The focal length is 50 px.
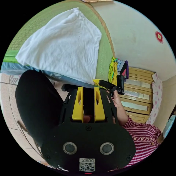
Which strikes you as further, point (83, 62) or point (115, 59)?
point (115, 59)

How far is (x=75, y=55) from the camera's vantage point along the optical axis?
17.5cm

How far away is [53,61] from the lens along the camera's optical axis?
0.11 metres

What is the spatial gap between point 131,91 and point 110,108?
192.8 cm

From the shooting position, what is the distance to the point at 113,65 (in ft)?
2.66

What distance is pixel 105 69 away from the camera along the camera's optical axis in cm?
57.5

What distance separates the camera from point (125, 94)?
1554mm

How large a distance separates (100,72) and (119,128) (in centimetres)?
47.1

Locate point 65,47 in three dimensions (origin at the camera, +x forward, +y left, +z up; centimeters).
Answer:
(13.0, 8.0, 14.7)

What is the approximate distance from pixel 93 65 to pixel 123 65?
1389 millimetres

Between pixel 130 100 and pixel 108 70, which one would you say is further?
pixel 130 100

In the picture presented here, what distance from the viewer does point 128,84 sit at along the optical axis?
1473 millimetres

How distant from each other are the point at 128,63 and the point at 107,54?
4.560 feet

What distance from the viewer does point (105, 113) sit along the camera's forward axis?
0.07 metres

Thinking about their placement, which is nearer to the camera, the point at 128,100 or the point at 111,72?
the point at 111,72

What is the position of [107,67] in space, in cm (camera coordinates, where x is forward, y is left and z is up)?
(61.8, -24.6, 29.9)

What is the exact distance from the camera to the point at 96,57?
318 millimetres
